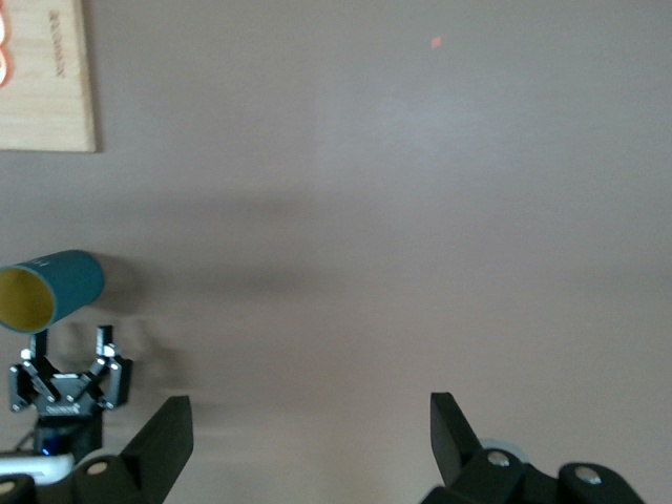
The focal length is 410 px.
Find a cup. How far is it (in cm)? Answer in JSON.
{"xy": [28, 303], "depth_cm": 49.7}
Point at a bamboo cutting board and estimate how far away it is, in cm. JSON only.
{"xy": [45, 93], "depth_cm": 47.4}
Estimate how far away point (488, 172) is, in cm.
49.8
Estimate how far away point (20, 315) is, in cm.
48.1
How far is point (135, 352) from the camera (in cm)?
57.1
